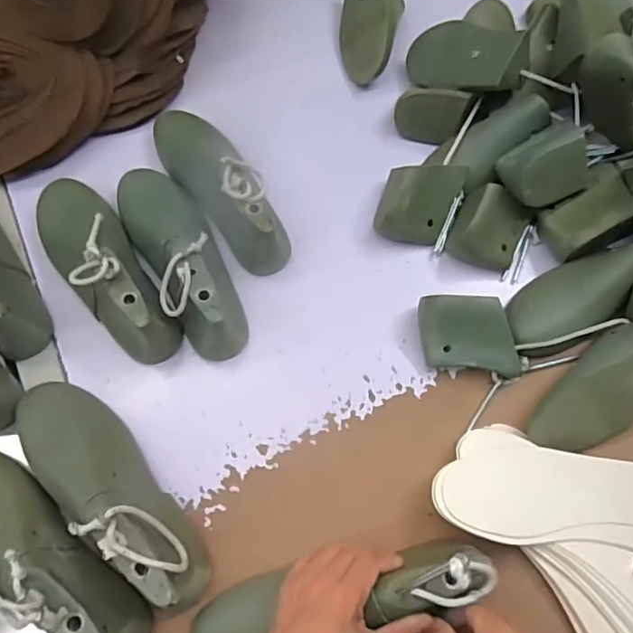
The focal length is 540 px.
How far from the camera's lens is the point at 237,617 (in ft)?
1.498

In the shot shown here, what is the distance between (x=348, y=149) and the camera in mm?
712

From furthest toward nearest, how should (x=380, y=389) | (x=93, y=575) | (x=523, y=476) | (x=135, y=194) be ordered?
(x=135, y=194) > (x=380, y=389) > (x=523, y=476) > (x=93, y=575)

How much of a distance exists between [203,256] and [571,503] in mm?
430

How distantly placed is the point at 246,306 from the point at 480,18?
1.821 feet

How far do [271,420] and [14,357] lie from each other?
26.7 centimetres

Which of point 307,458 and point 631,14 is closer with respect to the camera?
point 307,458

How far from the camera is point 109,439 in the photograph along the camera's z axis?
52.1 centimetres

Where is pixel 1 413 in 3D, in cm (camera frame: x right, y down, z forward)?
(-29.7, 9.2, 51.9)

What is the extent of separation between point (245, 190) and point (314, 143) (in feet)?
0.598

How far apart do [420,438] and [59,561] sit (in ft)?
1.103

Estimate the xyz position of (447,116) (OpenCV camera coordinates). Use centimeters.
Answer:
(16.5, -25.2, 68.3)

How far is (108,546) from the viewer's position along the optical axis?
1.389 ft

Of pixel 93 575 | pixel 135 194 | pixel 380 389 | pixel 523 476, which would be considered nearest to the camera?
pixel 93 575

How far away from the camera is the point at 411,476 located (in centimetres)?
51.9

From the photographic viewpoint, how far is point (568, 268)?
0.593m

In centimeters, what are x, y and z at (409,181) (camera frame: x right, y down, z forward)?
(10.4, -15.1, 60.7)

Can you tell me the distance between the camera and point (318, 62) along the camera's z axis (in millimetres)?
771

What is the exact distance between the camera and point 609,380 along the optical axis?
517 mm

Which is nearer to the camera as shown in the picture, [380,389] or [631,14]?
[380,389]

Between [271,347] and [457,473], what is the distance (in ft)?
0.759

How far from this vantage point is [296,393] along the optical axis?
56.8 centimetres

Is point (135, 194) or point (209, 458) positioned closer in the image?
point (209, 458)
